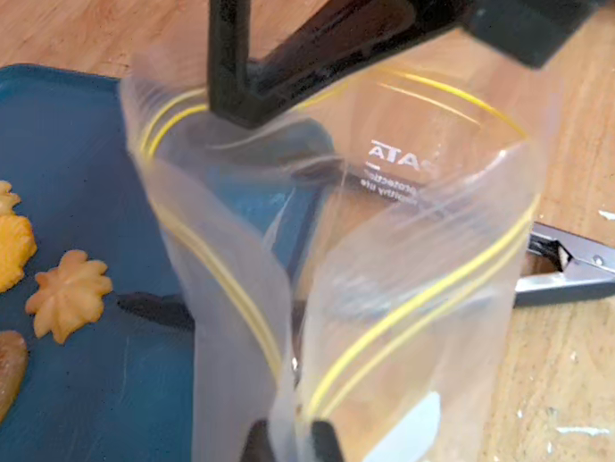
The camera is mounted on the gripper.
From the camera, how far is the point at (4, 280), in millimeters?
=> It's 322 mm away.
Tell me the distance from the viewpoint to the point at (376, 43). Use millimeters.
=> The depth is 145 mm.
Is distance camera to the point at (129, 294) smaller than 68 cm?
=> Yes.
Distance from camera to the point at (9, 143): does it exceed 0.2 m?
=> Yes.
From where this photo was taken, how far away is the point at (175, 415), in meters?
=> 0.288 m, roughly.
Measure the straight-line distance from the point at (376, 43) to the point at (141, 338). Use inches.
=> Estimated: 8.3 in.
